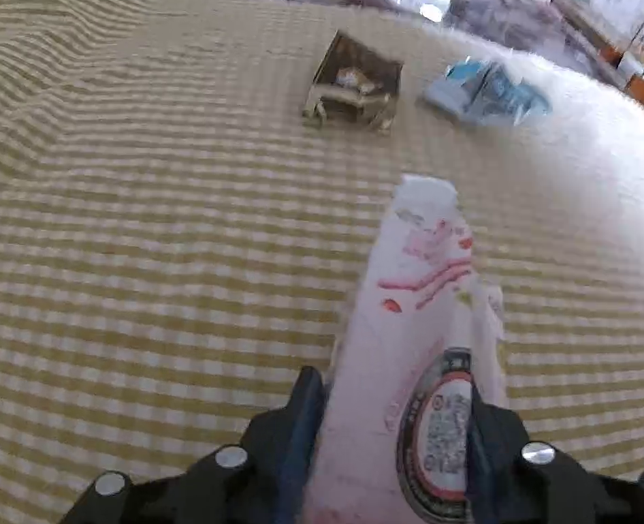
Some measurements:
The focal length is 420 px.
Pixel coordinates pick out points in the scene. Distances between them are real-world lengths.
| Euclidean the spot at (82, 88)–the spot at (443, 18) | 37.3 cm |
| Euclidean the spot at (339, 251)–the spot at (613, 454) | 15.5 cm |
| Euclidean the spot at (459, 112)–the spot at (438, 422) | 21.5 cm |
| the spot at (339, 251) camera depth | 18.4 cm |
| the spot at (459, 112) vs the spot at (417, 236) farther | The spot at (459, 112) |
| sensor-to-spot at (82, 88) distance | 23.5 cm |
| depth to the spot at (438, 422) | 9.1 cm |
